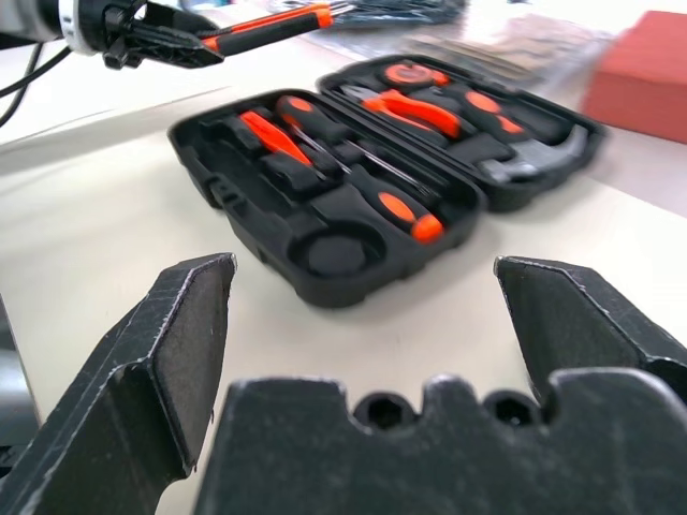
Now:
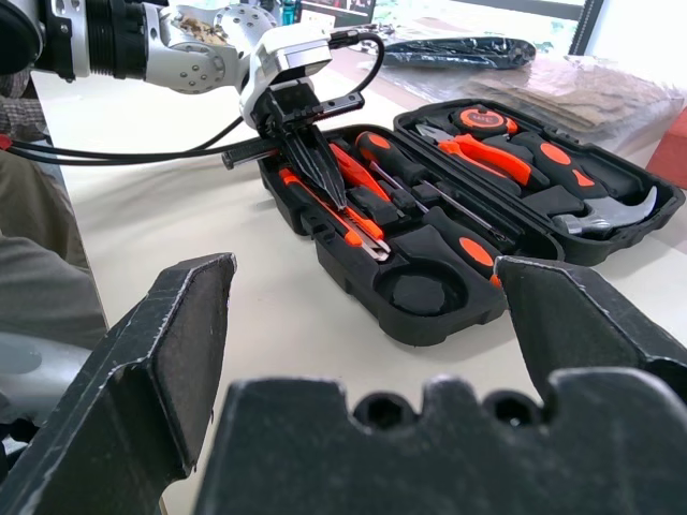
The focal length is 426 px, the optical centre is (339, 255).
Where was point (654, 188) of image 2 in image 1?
[577, 127]
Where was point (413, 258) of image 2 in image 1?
[332, 220]
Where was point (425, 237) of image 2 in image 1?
[345, 198]
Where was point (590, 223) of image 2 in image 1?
[515, 167]
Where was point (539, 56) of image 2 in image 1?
[472, 7]
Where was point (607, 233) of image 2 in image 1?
[532, 176]
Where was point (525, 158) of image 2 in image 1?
[452, 109]
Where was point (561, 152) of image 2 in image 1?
[489, 100]
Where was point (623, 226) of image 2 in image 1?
[548, 168]
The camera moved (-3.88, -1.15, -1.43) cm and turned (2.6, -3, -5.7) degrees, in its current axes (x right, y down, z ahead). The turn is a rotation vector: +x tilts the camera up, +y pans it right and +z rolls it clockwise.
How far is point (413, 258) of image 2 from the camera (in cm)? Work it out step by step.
Same point in image 1: (332, 220)
Lens distortion: small
With the camera's turn undone = (332, 220) rotated by (-2.6, 3, 5.7) degrees = (357, 240)
Disparity in x = 357 - 413 = -56 px
Pixels from centre = 357 - 339 = 18 px
Depth = (focal length × move right - pixels from centre × move ahead) / disparity = (426 × (-3.88) - 18 × (-1.43)) / (-56) = (-1652.88 - (-25.74)) / (-56) = -1627.14 / (-56) = 29.1 cm
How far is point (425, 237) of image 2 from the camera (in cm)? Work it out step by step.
Same point in image 1: (345, 198)
Lens distortion: small
With the camera's turn undone = (345, 198) rotated by (-2.6, 3, 5.7) degrees = (372, 219)
Disparity in x = 372 - 425 = -53 px
Pixels from centre = 372 - 339 = 33 px
Depth = (focal length × move right - pixels from centre × move ahead) / disparity = (426 × (-3.88) - 33 × (-1.43)) / (-53) = (-1652.88 - (-47.19)) / (-53) = -1605.69 / (-53) = 30.3 cm
